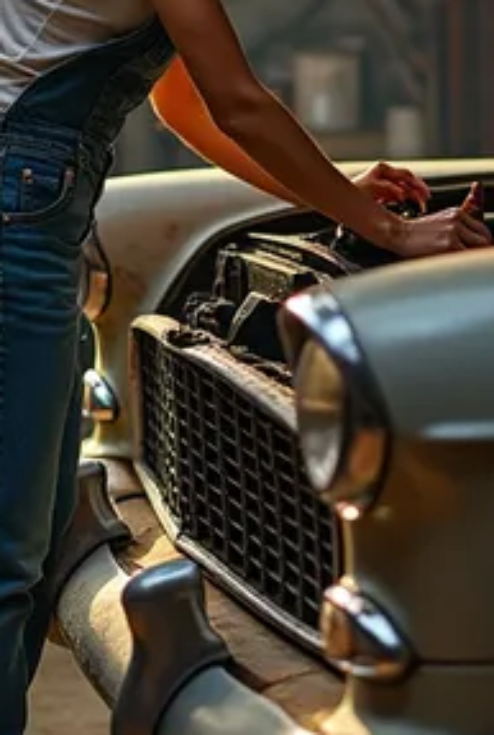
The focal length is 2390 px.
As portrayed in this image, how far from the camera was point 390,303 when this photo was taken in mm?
2365

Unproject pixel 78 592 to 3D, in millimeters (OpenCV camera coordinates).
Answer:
(-223, 297, 3200)

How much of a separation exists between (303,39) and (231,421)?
13.7 ft

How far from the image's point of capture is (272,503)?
9.71 ft

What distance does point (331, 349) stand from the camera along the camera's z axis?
234cm

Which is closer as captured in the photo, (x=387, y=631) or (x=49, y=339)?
(x=387, y=631)

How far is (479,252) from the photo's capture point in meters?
2.48

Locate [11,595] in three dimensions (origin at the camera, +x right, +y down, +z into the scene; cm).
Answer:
(-29, 28, 300)

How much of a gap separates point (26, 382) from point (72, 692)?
1.72m

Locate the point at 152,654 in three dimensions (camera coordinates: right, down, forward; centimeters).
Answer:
(-11, 32, 272)

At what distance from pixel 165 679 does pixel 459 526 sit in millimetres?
542

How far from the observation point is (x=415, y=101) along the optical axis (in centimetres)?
729

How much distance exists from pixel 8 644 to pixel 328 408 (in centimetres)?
82

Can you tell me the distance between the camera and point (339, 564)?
8.49 ft

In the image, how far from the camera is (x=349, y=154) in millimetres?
7142

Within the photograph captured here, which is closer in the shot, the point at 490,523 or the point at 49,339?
the point at 490,523

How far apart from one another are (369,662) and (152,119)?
4673 mm

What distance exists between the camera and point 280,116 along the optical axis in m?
2.83

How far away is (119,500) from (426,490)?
1.29 metres

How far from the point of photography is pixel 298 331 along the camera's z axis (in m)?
2.43
